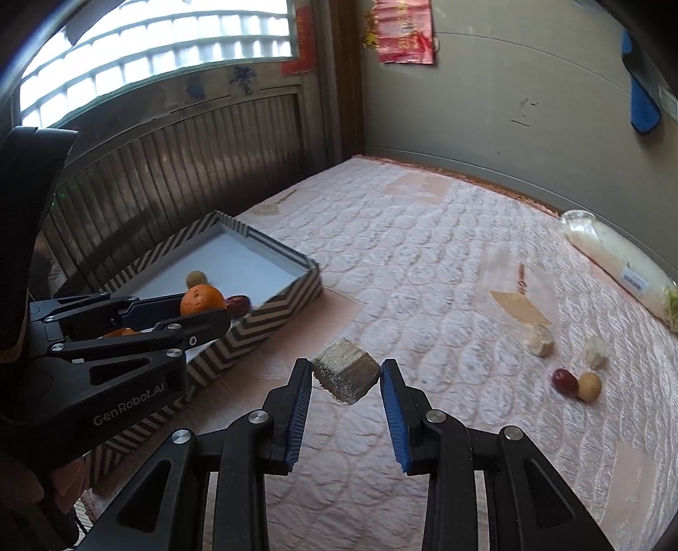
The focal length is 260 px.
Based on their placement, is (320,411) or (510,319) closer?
(320,411)

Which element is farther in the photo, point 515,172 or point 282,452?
point 515,172

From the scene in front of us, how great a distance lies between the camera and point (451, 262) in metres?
0.282

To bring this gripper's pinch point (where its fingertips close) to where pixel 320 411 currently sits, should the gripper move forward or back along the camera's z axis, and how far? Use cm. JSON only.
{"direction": "forward", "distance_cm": 4.6}

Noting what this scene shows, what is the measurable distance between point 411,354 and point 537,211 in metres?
0.429

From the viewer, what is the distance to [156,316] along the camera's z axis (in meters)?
0.138

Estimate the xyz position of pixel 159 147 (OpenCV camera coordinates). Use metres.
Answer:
(-0.318, -0.270, 0.314)

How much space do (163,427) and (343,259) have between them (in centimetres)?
25.2

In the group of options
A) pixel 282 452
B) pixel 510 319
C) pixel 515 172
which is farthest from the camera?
pixel 515 172

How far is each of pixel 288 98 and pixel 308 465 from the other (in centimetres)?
70.6

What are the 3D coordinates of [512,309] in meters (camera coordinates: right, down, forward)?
(0.177, 0.008, 0.227)

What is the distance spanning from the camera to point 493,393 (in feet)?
0.558

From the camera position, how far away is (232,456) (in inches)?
2.28

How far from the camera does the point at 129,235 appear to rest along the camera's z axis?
1.107ft

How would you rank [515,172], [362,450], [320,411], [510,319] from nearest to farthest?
1. [362,450]
2. [320,411]
3. [510,319]
4. [515,172]

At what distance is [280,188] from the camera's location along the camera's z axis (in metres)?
0.614

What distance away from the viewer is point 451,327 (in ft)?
0.717

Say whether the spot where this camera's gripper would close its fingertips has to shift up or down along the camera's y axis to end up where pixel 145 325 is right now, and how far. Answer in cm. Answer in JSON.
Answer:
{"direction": "up", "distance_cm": 2.1}

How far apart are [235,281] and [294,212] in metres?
0.167

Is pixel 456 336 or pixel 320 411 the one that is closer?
pixel 320 411

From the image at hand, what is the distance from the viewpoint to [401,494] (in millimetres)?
129

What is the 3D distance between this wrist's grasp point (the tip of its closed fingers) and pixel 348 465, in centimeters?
7.3

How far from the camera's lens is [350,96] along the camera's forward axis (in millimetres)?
596

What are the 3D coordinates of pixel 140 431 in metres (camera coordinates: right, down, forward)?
(-0.162, 0.106, 0.145)

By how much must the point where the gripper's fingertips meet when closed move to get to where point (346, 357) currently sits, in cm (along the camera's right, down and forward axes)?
(0.1, -1.2, -1.6)

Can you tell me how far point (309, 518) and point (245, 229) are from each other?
0.305 meters

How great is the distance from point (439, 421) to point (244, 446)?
0.197 ft
